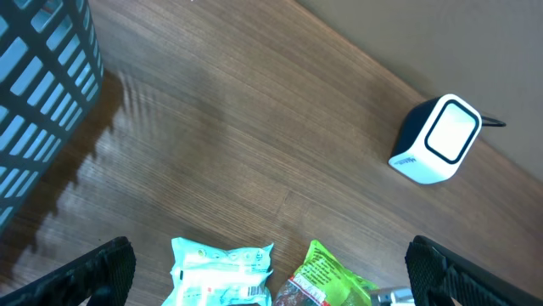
### Depth of the surface at (242, 150) from the viewer? [inches] Roughly is fine. Digits only.
15

### Depth of the surface at (484, 175) from the viewer? [inches] Roughly is fine. Digits only.
21

### Depth of the surface at (80, 291) from the viewer? [inches] Roughly is fine. Digits only.
3

### Depth of the surface at (516, 195) from the viewer? [inches] Roughly is fine. Digits only.
21

### Depth of the surface at (493, 238) from the viewer? [inches] Roughly is fine. Digits only.
20

### Depth of the surface at (378, 223) from the viewer? [inches] Roughly is fine. Digits only.
17

### Where along the depth axis is the surface at (241, 152), counting from the camera? [inches] Roughly is fine. Digits only.
15

### I want to know how far the surface at (80, 291) is from the surface at (516, 195). [inches] Roughly is fine. Digits only.
28

